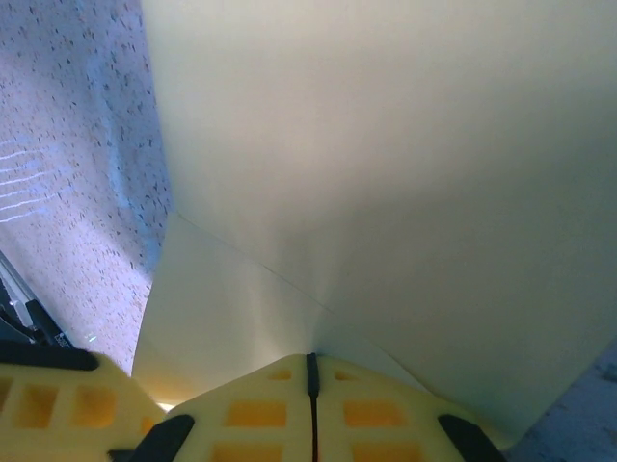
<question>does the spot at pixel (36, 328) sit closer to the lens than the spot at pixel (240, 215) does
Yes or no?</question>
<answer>no</answer>
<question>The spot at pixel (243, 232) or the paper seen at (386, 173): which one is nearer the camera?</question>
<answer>paper seen at (386, 173)</answer>
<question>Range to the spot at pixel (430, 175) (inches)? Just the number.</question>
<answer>2.2</answer>
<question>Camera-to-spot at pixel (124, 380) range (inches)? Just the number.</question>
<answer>4.0</answer>
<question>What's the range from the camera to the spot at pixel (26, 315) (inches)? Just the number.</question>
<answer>17.5</answer>
